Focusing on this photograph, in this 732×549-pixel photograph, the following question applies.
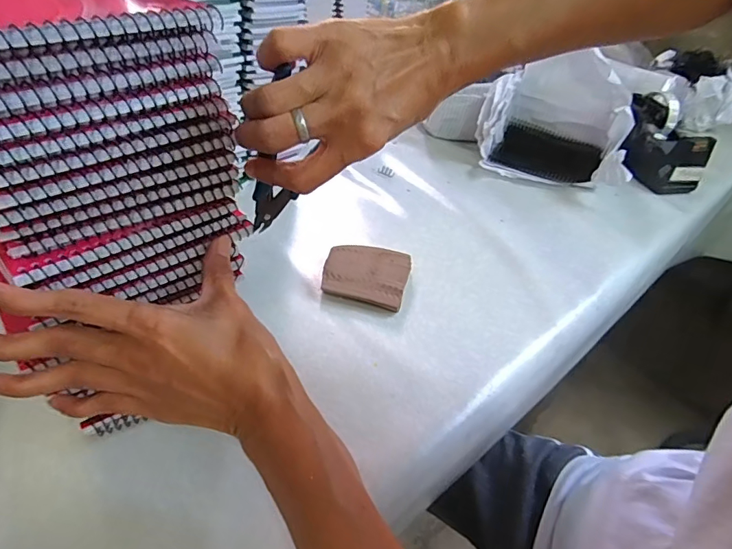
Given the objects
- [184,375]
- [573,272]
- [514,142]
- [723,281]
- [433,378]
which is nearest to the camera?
[184,375]

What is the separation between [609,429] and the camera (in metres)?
1.442

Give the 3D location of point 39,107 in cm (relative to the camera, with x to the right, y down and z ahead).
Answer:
(-14.0, -7.2, 19.9)

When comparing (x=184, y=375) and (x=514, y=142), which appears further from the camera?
(x=514, y=142)

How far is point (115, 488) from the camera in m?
0.318

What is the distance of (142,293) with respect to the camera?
0.292 metres

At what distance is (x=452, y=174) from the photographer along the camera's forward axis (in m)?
0.744

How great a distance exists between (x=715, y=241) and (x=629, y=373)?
0.472 m

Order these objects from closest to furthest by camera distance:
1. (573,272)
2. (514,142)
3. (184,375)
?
1. (184,375)
2. (573,272)
3. (514,142)

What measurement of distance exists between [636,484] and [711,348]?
1.355 meters

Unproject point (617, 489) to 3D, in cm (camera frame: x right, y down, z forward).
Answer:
(21.1, 18.1, 38.8)

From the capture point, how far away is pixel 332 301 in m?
0.487

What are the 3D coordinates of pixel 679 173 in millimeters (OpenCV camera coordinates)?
(494, -159, 729)

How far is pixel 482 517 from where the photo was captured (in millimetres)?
515

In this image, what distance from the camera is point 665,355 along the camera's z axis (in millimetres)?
1473

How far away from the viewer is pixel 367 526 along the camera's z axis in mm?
234

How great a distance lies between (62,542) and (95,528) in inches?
0.74

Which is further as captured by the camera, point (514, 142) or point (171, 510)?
point (514, 142)

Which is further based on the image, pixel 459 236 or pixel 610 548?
pixel 459 236

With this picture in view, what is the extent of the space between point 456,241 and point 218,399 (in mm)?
418

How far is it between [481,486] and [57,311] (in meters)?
0.471

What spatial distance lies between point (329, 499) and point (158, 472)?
0.166 m

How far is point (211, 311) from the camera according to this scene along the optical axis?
0.275 metres
